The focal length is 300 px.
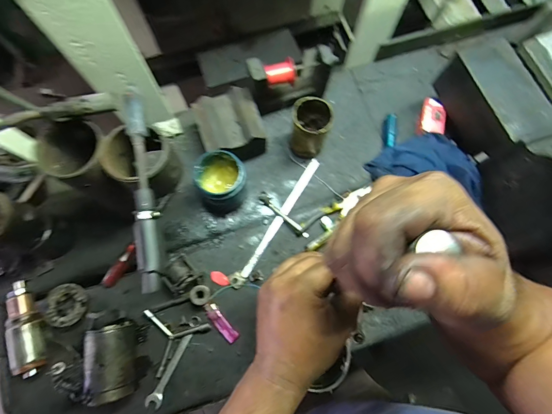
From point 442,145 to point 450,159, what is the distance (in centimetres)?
4.6

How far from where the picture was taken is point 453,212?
14.0 cm

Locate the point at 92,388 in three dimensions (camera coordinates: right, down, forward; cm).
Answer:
(-29.5, 29.1, 47.9)

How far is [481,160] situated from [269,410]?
0.571m

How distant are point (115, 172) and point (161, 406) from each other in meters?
0.418

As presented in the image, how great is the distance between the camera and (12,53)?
1481 millimetres

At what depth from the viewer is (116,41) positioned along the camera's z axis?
0.581 metres

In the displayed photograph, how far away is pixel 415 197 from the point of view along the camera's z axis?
0.139 metres

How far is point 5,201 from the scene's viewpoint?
0.432 metres

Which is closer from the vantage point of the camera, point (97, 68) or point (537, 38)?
point (97, 68)

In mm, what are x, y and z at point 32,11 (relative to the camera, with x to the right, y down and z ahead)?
(-391, -313, 478)

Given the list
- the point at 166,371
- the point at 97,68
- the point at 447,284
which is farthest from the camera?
the point at 97,68

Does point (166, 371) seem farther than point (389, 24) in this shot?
No

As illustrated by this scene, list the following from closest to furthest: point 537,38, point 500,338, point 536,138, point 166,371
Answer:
point 500,338 → point 536,138 → point 166,371 → point 537,38

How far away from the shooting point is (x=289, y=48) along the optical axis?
0.908 meters

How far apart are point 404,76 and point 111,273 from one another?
30.42 inches

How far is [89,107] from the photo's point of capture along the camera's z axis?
1.294 ft

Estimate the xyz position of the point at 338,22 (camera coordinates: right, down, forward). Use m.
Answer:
(0.217, -0.641, 1.031)

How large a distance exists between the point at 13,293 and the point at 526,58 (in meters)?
1.189

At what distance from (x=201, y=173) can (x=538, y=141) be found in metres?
0.561

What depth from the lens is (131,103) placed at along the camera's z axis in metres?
0.389

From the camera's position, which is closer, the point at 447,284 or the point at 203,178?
the point at 447,284

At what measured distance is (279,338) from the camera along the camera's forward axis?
0.277m
